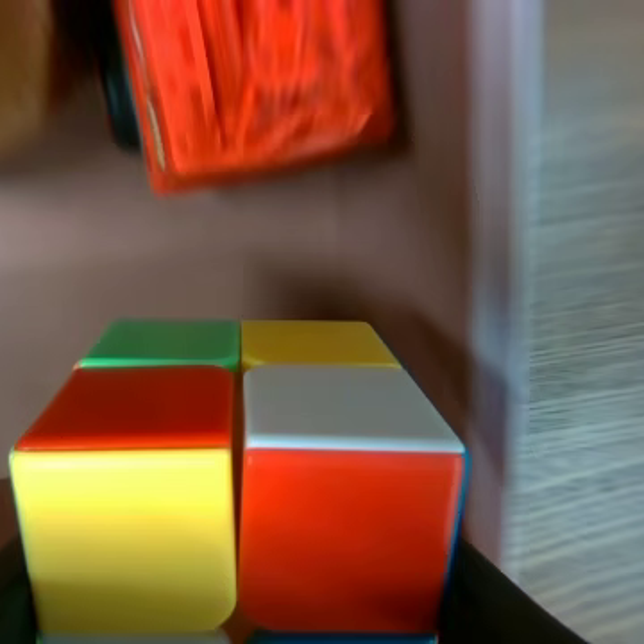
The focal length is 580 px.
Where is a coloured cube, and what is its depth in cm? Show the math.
Pixel: (281, 340)
Opposite edges: (242, 344), (383, 344)
Span in pixels = 383 - 242 = 141 px
True span ≈ 2.4 cm
Distance from the camera = focal length · true span / span in pixels = 580 · 2.4 / 141 = 9.9 cm
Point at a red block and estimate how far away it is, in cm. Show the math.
Pixel: (347, 525)
Opposite edges: (239, 539), (452, 544)
Span in pixels = √((452 - 239)² + (544 - 539)²) = 213 px
True span ≈ 2.6 cm
Distance from the camera = focal length · true span / span in pixels = 580 · 2.6 / 213 = 7.1 cm
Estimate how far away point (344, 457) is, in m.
0.07
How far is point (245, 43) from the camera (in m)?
0.10
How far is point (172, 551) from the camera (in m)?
0.07
